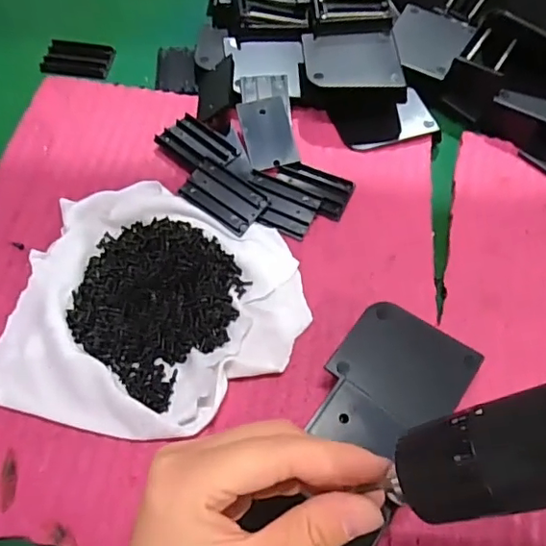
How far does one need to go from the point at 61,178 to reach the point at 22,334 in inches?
4.74

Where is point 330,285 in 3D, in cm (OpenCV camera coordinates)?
(3.7, 0.8, 36.1)

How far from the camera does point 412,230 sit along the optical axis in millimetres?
389

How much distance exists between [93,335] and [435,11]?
0.383 m

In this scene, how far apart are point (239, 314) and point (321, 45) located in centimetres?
22.1

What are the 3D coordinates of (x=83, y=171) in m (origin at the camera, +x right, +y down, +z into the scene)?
(-0.136, -0.072, 0.400)

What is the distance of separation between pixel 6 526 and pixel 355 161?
1.040 ft

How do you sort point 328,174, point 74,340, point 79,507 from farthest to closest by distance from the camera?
point 328,174 → point 74,340 → point 79,507

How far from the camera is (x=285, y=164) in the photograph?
0.403m

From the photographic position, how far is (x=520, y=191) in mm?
407

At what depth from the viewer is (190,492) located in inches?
7.81

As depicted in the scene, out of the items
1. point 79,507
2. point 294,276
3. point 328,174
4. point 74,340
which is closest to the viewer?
point 79,507

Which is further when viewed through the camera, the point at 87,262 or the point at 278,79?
the point at 278,79

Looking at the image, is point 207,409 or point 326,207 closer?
point 207,409

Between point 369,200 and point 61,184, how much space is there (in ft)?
0.713

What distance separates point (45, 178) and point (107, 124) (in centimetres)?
6.4

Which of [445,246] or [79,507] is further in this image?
[445,246]

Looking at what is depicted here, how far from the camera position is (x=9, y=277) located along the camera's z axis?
353mm

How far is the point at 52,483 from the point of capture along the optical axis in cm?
30.0

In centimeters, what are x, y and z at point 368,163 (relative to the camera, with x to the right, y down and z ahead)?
(7.0, -8.0, 41.3)

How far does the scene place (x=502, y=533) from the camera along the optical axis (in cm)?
29.1

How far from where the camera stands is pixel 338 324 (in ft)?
1.150

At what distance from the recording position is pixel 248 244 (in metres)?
0.370
